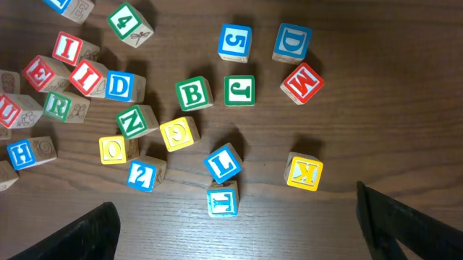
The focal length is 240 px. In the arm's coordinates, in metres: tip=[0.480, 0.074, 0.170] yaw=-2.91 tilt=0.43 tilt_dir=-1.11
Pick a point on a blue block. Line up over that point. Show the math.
Blue block: pixel (22, 156)
Going straight down, the gripper lands at: (245, 157)
Gap right in the image ≈ -0.256 m
Gap up in the image ≈ 0.000 m
Image right, in the arm's axes = (cos(yaw), sin(yaw)) = (cos(-2.91), sin(-2.91)) = (-0.973, -0.230)
Image up, in the arm's axes = (-sin(yaw), cos(yaw)) = (0.230, -0.973)
Move = gap right × image right + gap up × image up = -0.256 × (-0.973, -0.230) + 0.000 × (0.230, -0.973) = (0.249, 0.059) m
New position = tip + move = (0.480, 0.074) + (0.249, 0.059) = (0.729, 0.133) m
Distance to move = √(0.249² + 0.059²) = 0.256 m
Lined up before moving (within 0.02 m)? 0.256 ≥ 0.02, so no
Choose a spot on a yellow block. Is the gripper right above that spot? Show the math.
Yellow block: pixel (306, 167)
Going straight down, the gripper lands at: (245, 157)
Gap right in the image ≈ 0.061 m
Gap up in the image ≈ -0.005 m
Image right, in the arm's axes = (cos(yaw), sin(yaw)) = (cos(-2.91), sin(-2.91)) = (-0.973, -0.230)
Image up, in the arm's axes = (-sin(yaw), cos(yaw)) = (0.230, -0.973)
Move = gap right × image right + gap up × image up = 0.061 × (-0.973, -0.230) + (-0.005) × (0.230, -0.973) = (-0.061, -0.009) m
New position = tip + move = (0.480, 0.074) + (-0.061, -0.009) = (0.419, 0.065) m
Distance to move = √((-0.061)² + (-0.009)²) = 0.062 m
Lined up (within 0.02 m)? 0.062 ≥ 0.02, so no
